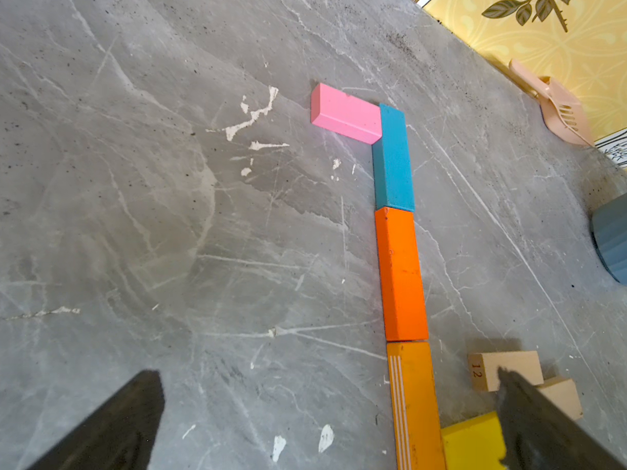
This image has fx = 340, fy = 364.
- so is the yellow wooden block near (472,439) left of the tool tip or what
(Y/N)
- N
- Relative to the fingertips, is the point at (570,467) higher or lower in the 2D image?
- Lower
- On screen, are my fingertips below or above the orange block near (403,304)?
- Below
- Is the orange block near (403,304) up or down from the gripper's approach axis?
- Down
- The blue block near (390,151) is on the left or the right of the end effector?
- Right
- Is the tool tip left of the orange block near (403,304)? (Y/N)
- Y
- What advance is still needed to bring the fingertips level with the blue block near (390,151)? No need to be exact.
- 21cm
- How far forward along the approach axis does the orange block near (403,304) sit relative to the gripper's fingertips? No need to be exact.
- 12cm
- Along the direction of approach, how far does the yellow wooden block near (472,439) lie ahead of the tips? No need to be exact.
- 8cm
